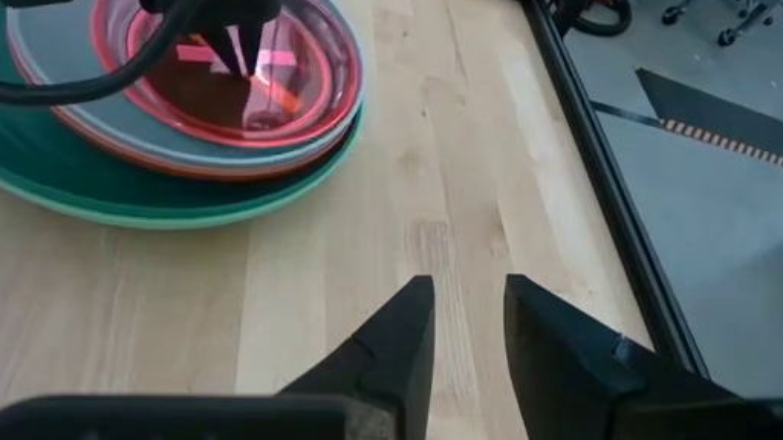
- How distant is the dark green plate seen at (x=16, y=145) from the gripper fingertips? Roughly is fine.
- 249 millimetres.
